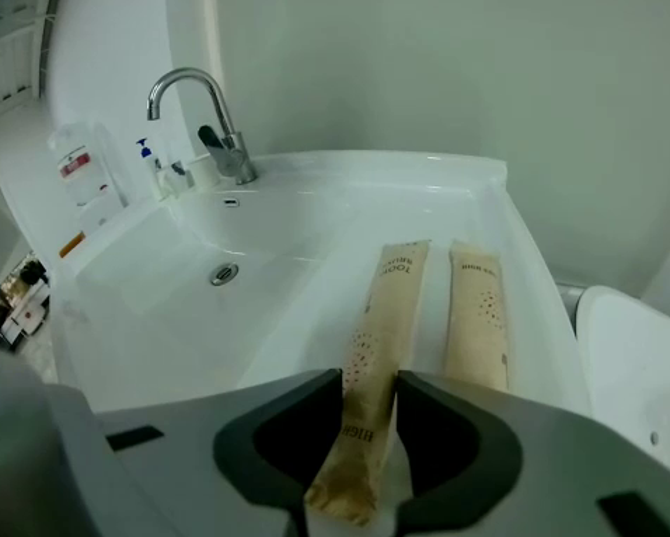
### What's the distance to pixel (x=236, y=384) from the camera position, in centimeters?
~26.4 cm

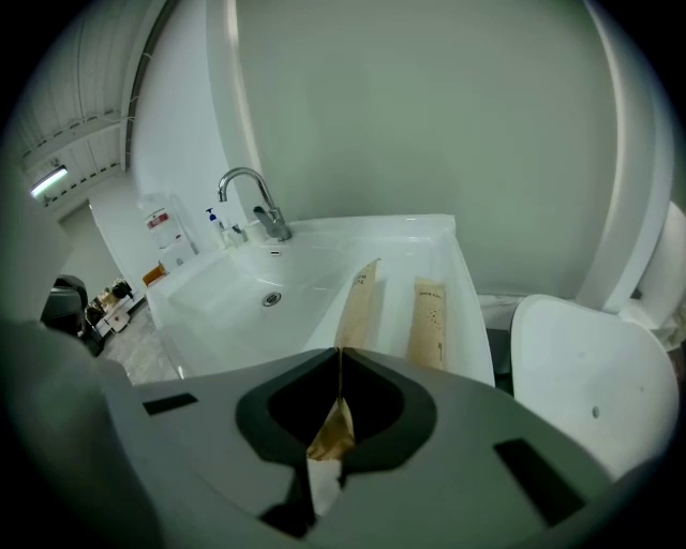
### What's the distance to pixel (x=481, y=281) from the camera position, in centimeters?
~56.6 cm

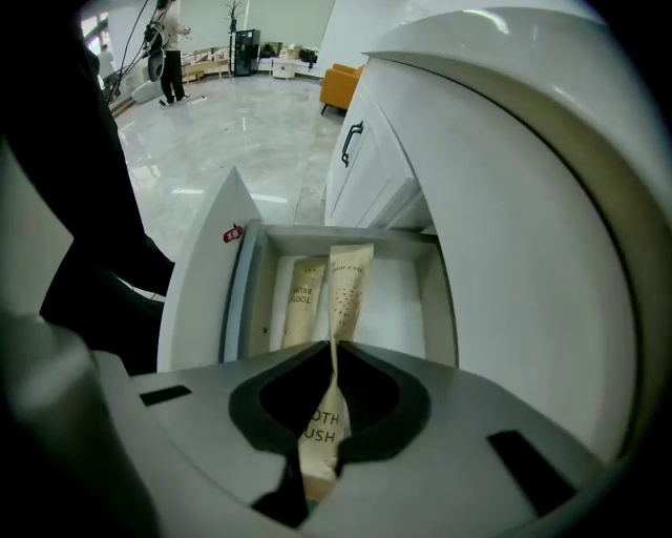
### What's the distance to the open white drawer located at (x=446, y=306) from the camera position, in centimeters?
~16.7 cm

